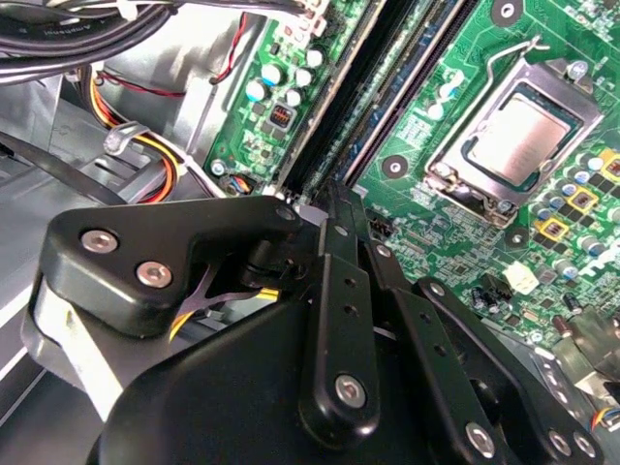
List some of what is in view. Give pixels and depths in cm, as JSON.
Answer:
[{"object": "CPU socket", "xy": [518, 136], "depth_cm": 16.5}]

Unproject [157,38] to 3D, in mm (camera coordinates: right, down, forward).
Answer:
(-70, -88, 176)

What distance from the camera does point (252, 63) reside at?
0.528 ft

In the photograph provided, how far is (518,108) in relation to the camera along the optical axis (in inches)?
6.27

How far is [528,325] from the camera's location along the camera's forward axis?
0.222m

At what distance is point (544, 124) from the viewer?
0.529 feet

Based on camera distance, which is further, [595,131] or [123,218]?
[595,131]

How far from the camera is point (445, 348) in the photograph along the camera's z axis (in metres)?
0.088

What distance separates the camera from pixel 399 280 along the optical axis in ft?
0.390

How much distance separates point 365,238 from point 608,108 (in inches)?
4.83

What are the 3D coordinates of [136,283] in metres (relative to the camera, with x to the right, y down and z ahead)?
(-0.032, 0.010, 0.071)

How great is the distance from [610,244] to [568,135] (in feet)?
0.230

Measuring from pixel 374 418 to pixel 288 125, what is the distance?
5.21 inches

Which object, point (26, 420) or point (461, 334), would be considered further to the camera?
point (26, 420)

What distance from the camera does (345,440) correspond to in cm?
6.1

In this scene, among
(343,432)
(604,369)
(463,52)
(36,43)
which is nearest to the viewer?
(343,432)

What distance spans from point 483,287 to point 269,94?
151 millimetres

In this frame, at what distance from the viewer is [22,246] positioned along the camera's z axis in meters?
0.104
